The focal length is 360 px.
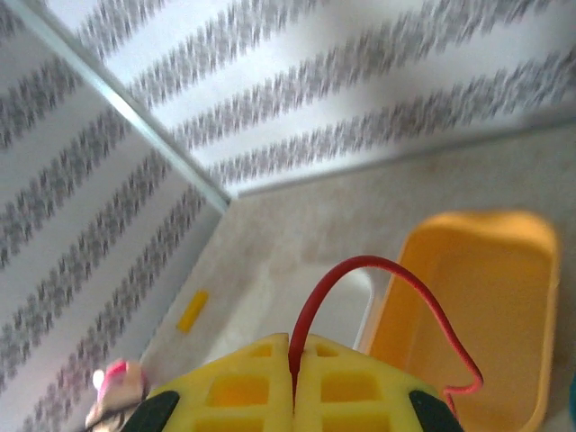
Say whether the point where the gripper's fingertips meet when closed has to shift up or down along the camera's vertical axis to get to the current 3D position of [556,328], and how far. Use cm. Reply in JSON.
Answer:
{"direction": "down", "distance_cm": 7.4}

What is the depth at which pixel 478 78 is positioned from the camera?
51.4 centimetres

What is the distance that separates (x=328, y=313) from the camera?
1.739 ft

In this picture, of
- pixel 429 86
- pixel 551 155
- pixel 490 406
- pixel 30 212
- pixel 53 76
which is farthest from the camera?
pixel 53 76

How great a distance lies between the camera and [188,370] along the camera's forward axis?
633mm

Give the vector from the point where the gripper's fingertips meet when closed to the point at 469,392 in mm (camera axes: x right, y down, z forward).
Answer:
(184, 141, 264)

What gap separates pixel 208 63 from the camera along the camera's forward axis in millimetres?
674

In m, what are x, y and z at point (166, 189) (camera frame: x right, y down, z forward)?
(-0.312, -0.078, 0.904)

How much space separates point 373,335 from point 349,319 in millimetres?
110

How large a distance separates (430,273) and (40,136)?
2.501ft

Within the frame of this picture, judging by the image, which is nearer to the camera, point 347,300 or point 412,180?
point 347,300

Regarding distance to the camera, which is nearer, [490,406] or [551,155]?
[490,406]

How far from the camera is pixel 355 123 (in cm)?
66.0

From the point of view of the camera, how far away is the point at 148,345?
828 mm

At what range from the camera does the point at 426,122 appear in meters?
0.602

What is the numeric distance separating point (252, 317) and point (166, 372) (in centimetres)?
20.6

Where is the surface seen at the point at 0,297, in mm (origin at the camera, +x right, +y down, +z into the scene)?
(-520, 140, 633)

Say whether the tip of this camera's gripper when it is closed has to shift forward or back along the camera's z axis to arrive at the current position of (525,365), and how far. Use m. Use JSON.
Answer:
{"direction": "forward", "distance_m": 0.252}

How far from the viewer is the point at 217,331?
0.657m

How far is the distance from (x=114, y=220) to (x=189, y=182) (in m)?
0.227

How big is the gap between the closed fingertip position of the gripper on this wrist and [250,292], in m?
0.596

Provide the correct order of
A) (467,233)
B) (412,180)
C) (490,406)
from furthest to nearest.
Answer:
(412,180) > (467,233) > (490,406)

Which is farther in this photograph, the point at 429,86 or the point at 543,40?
the point at 429,86

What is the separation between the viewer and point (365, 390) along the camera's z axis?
7.1 cm

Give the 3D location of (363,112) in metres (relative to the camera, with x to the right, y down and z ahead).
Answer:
(0.134, -0.192, 0.634)

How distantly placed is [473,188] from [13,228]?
80.6cm

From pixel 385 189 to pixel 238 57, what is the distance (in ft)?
1.179
